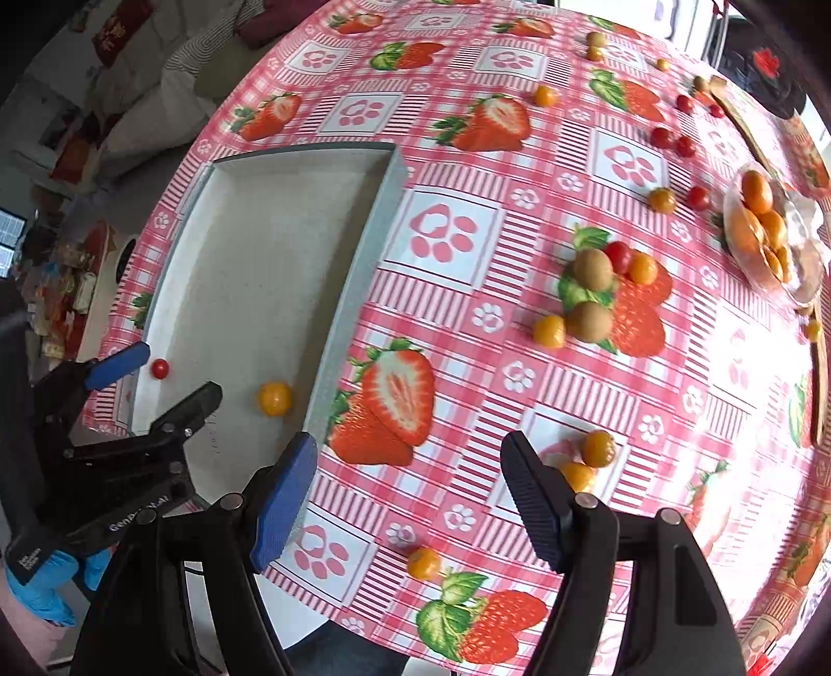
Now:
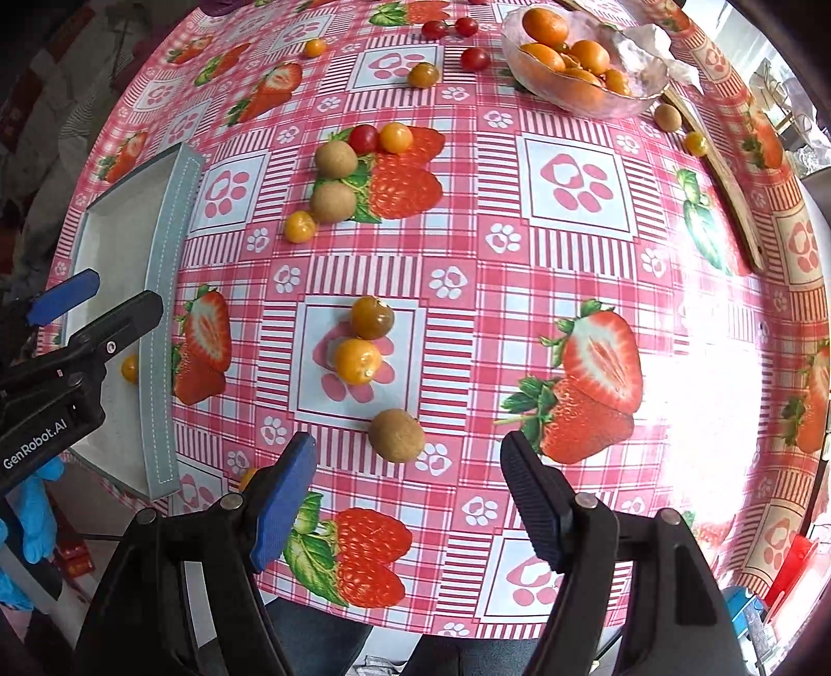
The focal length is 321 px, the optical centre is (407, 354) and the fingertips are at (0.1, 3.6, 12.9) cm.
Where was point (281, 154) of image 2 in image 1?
[518, 220]
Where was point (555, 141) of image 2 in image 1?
[738, 313]
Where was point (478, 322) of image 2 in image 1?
[659, 465]
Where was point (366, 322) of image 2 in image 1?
[598, 455]
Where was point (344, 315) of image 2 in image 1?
[569, 435]
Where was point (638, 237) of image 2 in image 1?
[762, 415]
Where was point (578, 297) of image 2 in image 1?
[717, 457]
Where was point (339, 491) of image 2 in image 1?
[505, 576]
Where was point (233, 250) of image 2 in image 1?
[452, 314]
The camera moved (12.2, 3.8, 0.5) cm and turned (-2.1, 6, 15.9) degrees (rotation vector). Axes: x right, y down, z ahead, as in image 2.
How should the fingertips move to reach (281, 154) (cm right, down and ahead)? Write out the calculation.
Match in image 1: (518, 220)
Lens distortion: too large to triangulate
Depth by eye ~ 19.4 cm
Right of the camera ~ -9.5 cm
Down from the camera ~ -15.2 cm
Offset = (right, down, depth) - fingertips = (-9.5, -15.2, 19.4) - (0.1, 3.6, 12.9) = (-9.6, -18.8, 6.5) cm
Between the fingers? no
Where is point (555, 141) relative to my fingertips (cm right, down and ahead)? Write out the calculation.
Match in image 1: (738, 313)
Lens distortion: too large to triangulate
Depth by eye ~ 16.0 cm
Right of the camera ~ 9.8 cm
Down from the camera ~ -14.1 cm
Offset = (right, down, depth) - fingertips = (9.8, -14.1, 16.0) - (0.1, 3.6, 12.9) = (9.7, -17.7, 3.1) cm
Between the fingers? no
